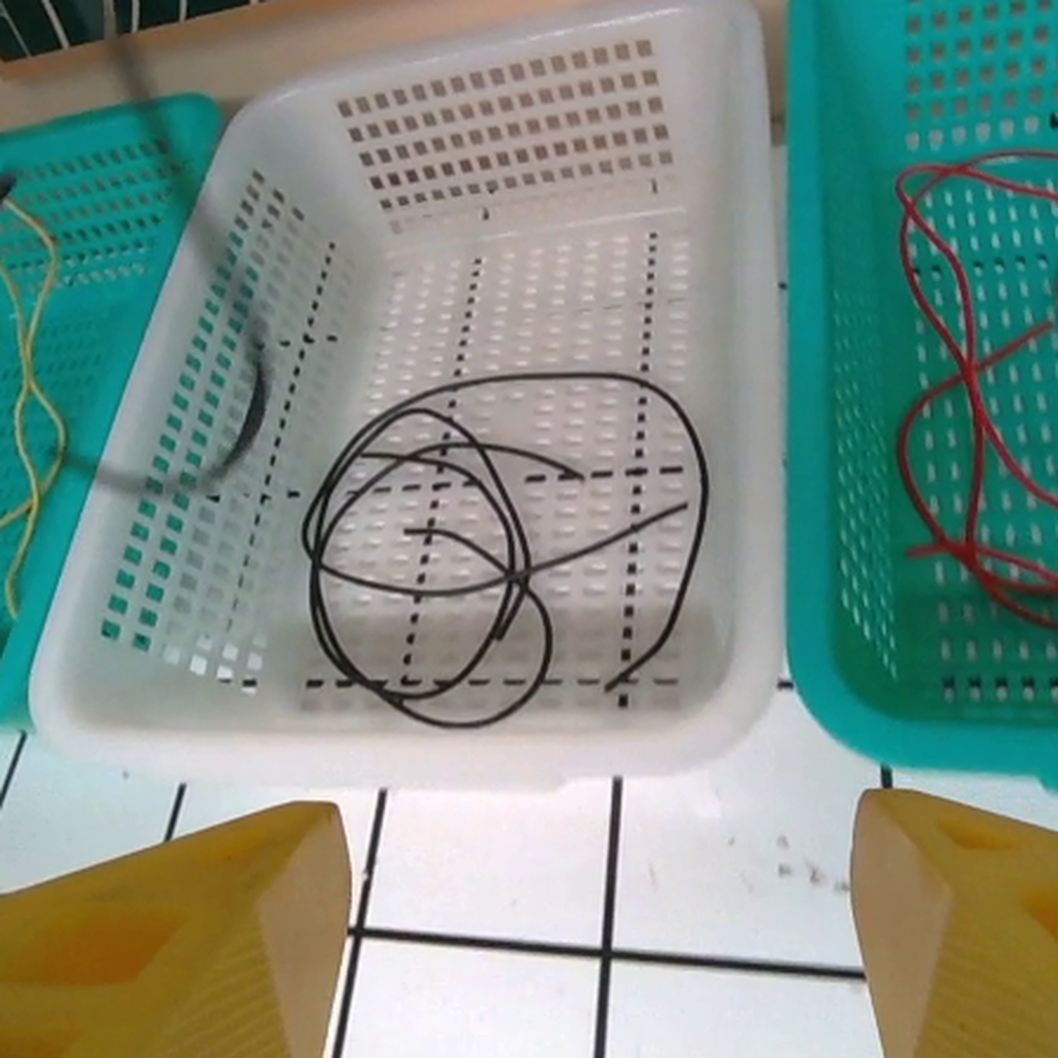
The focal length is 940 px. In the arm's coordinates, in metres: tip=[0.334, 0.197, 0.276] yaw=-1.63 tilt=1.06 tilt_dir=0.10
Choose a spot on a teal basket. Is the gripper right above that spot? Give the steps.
Teal basket: pixel (943, 46)
Where the gripper would land: (813, 1019)
Offset right in the picture ≈ 0.120 m
Offset up in the picture ≈ 0.375 m
Picture right, in the arm's axes = (cos(yaw), sin(yaw)) = (cos(-1.63), sin(-1.63)) = (-0.059, -0.998)
Picture up, in the arm's axes = (-sin(yaw), cos(yaw)) = (0.998, -0.059)
Move = offset right × picture right + offset up × picture up = 0.120 × (-0.059, -0.998) + 0.375 × (0.998, -0.059) = (0.367, -0.142) m
New position = tip + move = (0.334, 0.197) + (0.367, -0.142) = (0.701, 0.055) m
Distance to move = √(0.367² + (-0.142)²) = 0.394 m
Lined up (within 0.02 m)? 0.394 ≥ 0.02, so no
